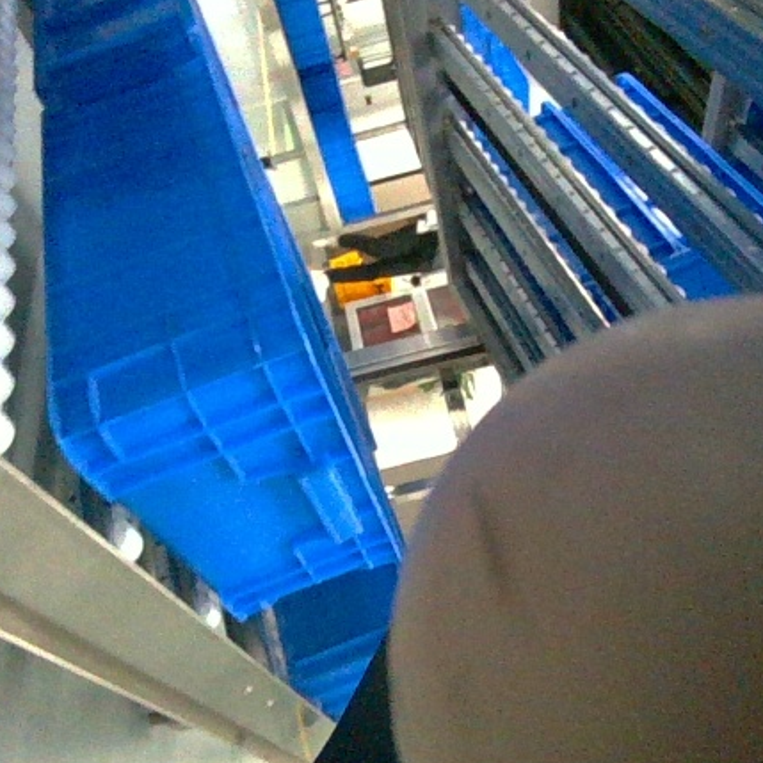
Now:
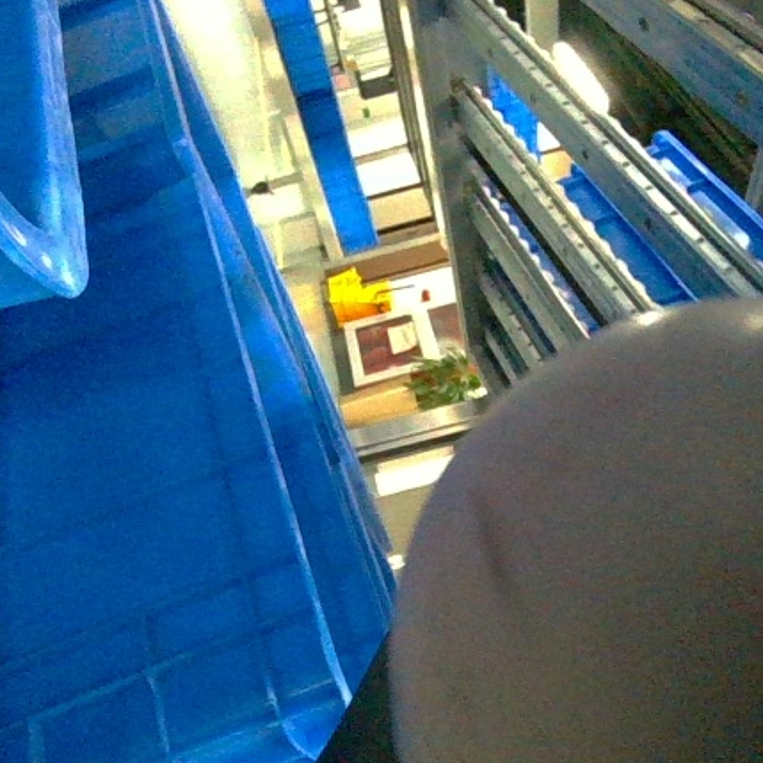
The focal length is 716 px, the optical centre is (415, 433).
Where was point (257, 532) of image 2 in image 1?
[249, 264]
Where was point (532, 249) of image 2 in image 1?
[507, 178]
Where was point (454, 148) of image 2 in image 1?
[432, 82]
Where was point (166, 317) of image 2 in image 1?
[181, 146]
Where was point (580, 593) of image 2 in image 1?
on the gripper
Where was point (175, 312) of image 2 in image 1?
[188, 142]
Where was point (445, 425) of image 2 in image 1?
[430, 348]
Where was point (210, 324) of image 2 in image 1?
[216, 148]
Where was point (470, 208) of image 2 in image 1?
[449, 142]
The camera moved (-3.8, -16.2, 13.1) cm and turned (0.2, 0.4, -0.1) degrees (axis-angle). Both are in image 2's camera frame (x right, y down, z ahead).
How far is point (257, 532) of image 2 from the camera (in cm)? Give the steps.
Match in image 1: (249, 264)
Lens distortion: small
Corrected for the turn = (249, 264) rotated by (-0.2, -0.4, 0.1) degrees = (244, 266)
Parallax in y = 266 − 532 = -266 px
Pixels from centre = 266 − 433 = -167 px
Depth = (focal length × move down − pixels from centre × move ahead) / parallax = (716 × (-16.2) − (-167) × 13.1) / (-266) = (-11599.2 − (-2187.7)) / (-266) = -9411.5 / (-266) = 35.4 cm
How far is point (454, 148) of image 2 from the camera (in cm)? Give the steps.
Match in image 1: (432, 82)
Lens distortion: small
Corrected for the turn = (432, 82) rotated by (-0.2, -0.4, 0.1) degrees = (428, 85)
Parallax in y = 85 − 148 = -63 px
Pixels from centre = 85 − 433 = -348 px
Depth = (focal length × move down − pixels from centre × move ahead) / parallax = (716 × (-16.2) − (-348) × 13.1) / (-63) = (-11599.2 − (-4558.8)) / (-63) = -7040.4 / (-63) = 111.8 cm
